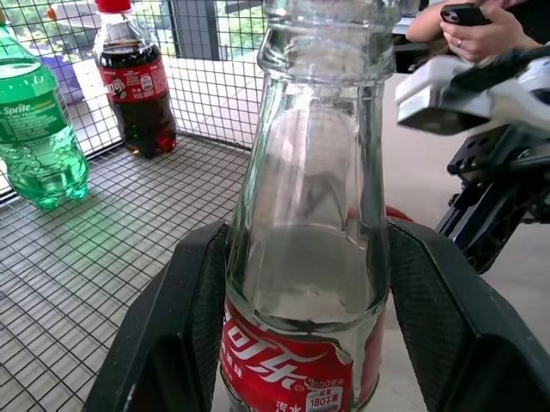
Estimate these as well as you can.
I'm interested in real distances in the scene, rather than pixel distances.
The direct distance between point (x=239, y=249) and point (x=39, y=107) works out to 24.1 centimeters.
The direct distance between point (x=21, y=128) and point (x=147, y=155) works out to 13.2 centimeters.
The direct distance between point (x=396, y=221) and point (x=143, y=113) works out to 30.5 centimeters.
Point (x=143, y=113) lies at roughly 33.4 centimeters from the camera.
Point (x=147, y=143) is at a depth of 35.6 centimeters.
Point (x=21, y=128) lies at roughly 24.3 centimeters from the camera.
